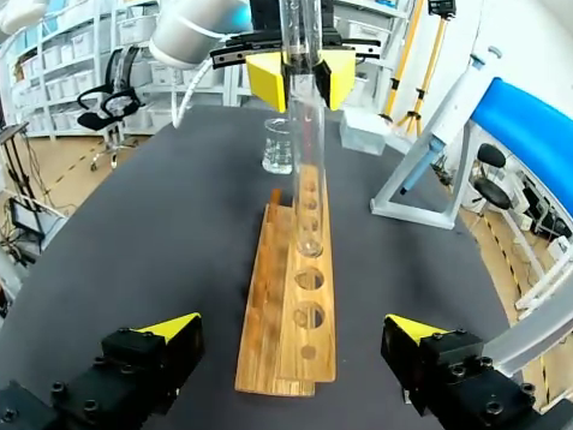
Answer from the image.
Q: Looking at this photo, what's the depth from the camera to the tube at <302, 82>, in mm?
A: That's 111 millimeters.
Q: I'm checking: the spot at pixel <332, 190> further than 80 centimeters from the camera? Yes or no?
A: No.
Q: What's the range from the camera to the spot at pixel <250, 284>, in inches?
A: 10.0 inches, roughly.
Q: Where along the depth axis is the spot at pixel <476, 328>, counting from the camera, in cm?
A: It's about 23.7 centimeters away.
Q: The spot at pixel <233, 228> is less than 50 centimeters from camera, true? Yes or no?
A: Yes.
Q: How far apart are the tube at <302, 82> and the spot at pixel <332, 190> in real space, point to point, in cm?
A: 32.4 centimeters
